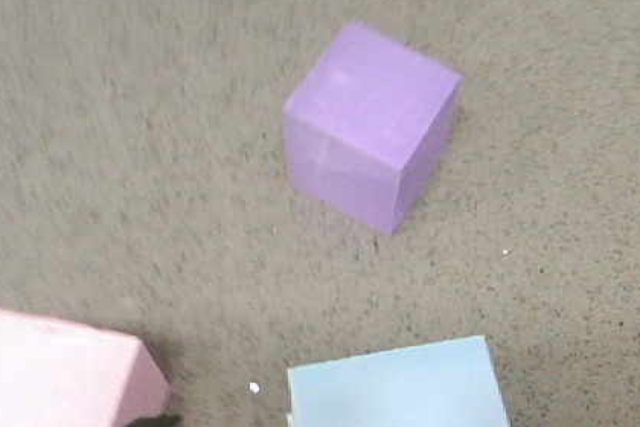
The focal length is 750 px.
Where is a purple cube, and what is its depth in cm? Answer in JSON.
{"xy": [371, 115], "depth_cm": 32.6}
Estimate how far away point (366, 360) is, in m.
0.214
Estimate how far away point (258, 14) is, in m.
0.420
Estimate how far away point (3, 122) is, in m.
0.374
